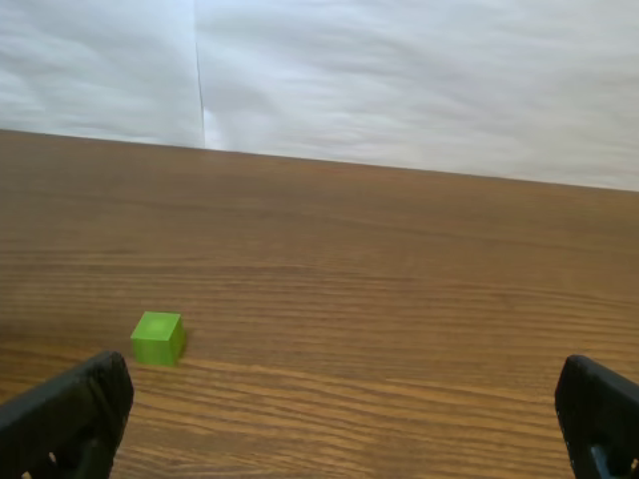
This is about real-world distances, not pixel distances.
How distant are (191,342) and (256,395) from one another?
2.80 inches

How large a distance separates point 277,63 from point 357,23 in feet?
0.374

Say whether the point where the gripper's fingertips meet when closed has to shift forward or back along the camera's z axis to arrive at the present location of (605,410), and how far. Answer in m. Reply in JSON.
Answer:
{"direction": "back", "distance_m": 0.021}

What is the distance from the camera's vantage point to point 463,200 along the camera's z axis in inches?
21.94

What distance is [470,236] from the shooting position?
48.4 centimetres

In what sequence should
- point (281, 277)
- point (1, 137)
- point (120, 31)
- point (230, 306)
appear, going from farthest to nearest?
1. point (1, 137)
2. point (120, 31)
3. point (281, 277)
4. point (230, 306)

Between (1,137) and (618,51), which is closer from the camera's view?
(618,51)

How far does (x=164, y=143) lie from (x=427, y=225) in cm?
40.9

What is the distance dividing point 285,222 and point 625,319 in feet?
1.126

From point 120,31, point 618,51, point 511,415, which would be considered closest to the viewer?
point 511,415

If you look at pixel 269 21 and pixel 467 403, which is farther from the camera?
pixel 269 21

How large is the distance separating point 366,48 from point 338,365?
411mm

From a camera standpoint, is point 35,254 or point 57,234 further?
point 57,234

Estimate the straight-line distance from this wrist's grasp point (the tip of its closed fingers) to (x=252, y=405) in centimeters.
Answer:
20.7

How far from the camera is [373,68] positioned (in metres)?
0.564

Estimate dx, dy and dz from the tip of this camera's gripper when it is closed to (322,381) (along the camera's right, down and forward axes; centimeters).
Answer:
(-0.3, 6.8, 20.5)

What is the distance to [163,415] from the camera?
0.276 m

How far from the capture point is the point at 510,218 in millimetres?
522

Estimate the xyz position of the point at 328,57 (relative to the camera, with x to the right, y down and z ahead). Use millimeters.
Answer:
(12, -234, 564)

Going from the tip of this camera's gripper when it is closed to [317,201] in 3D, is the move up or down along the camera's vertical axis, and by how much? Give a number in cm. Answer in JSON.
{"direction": "up", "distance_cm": 7.8}

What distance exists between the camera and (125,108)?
636 millimetres

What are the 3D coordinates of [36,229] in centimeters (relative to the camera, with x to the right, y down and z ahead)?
(-28.4, -1.0, 45.2)

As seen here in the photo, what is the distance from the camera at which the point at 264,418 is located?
27.8 cm

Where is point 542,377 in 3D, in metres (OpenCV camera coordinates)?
(0.167, 0.103, 0.315)

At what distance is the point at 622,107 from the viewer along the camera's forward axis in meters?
0.552

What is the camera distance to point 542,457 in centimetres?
26.2

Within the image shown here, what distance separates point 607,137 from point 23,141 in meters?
0.818
